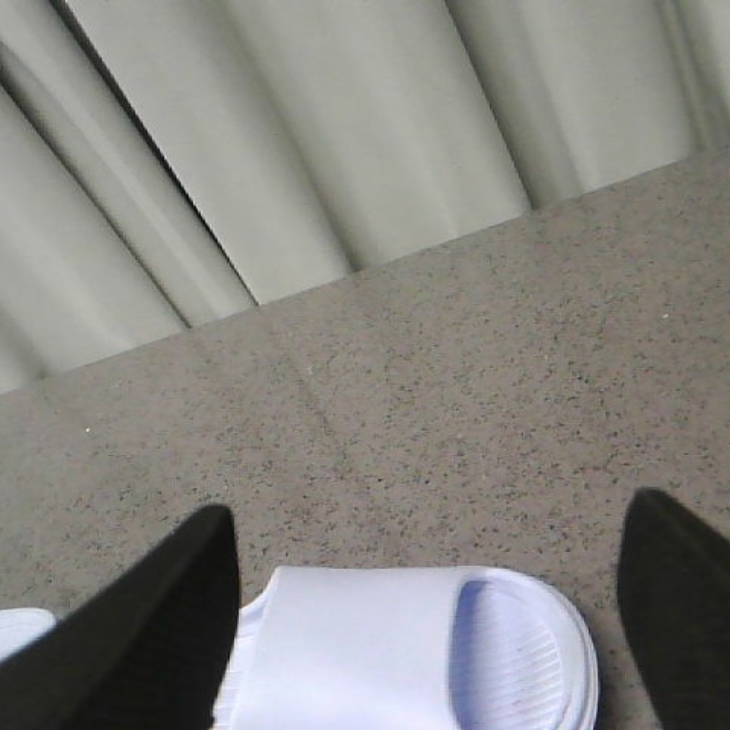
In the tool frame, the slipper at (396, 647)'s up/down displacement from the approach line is 128 millimetres down.
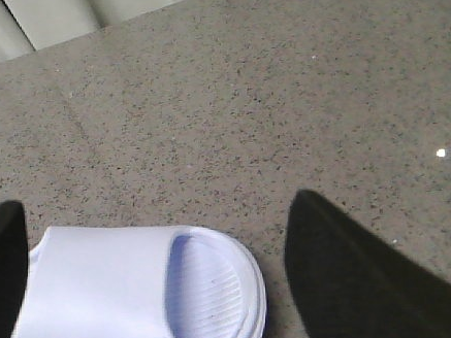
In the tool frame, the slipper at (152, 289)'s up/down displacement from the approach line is 119 millimetres down.
